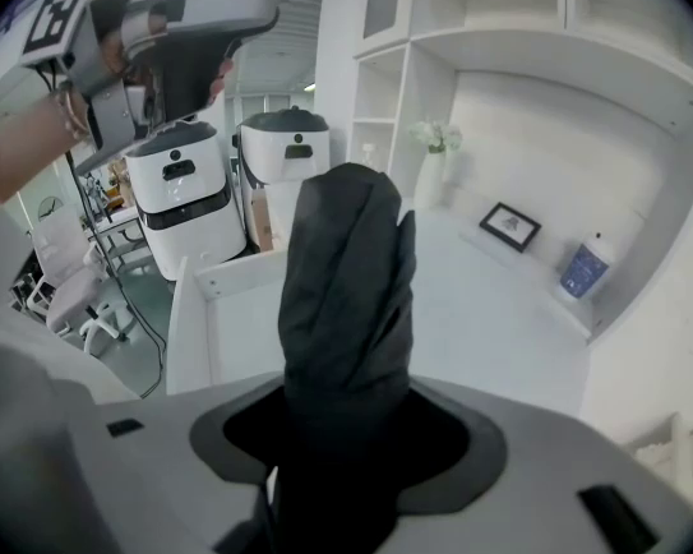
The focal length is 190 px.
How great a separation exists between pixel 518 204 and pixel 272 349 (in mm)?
755

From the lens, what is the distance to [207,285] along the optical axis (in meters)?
0.384

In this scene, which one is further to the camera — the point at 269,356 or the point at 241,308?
the point at 241,308

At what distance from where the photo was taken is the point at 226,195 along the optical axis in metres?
0.973

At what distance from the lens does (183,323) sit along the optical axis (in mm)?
250

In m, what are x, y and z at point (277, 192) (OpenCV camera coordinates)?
(-0.253, -0.312, 0.652)

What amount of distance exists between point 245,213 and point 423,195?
3.703 feet

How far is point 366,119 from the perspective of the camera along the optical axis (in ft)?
1.905

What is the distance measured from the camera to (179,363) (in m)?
0.198

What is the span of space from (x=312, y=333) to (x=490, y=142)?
2.469 ft

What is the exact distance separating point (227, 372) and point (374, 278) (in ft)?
1.170

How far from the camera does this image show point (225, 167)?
98.0cm

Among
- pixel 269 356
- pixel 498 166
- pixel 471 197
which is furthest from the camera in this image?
pixel 471 197

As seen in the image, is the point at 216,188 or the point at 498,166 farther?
the point at 216,188

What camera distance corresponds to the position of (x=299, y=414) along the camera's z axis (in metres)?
0.079

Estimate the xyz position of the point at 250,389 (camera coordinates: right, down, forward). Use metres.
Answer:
(-0.045, 0.052, 0.077)

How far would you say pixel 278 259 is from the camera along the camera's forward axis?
0.441 metres

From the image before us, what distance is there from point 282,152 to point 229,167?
41.7cm

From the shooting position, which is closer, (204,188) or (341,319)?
(341,319)

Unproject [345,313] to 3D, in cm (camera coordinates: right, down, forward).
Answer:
(-0.1, 1.5, 8.0)

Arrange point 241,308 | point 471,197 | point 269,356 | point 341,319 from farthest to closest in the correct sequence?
point 471,197 > point 241,308 > point 269,356 > point 341,319

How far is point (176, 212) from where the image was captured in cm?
80.0

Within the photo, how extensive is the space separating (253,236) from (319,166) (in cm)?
62.0
